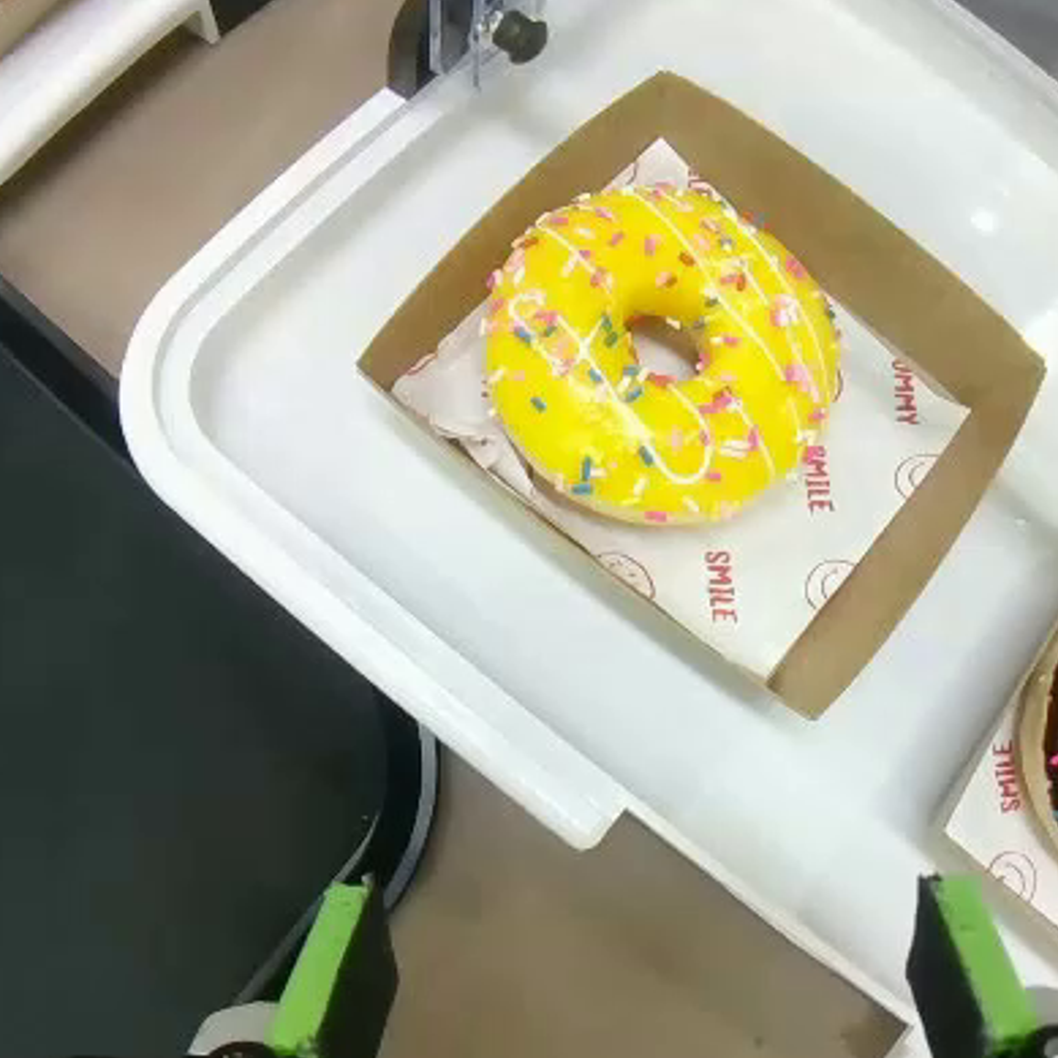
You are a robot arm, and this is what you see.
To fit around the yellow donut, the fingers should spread 0.089 m.
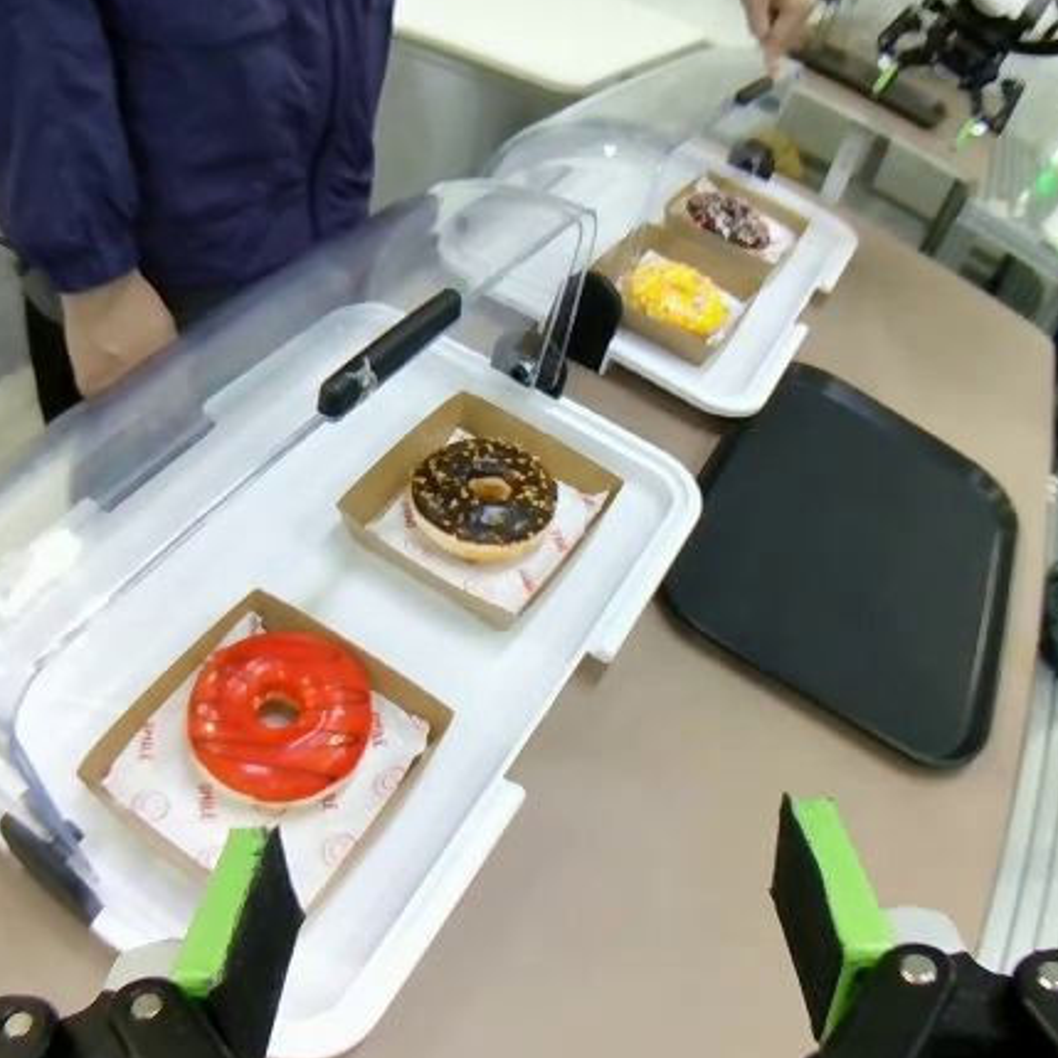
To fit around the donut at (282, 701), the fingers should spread 0.091 m.
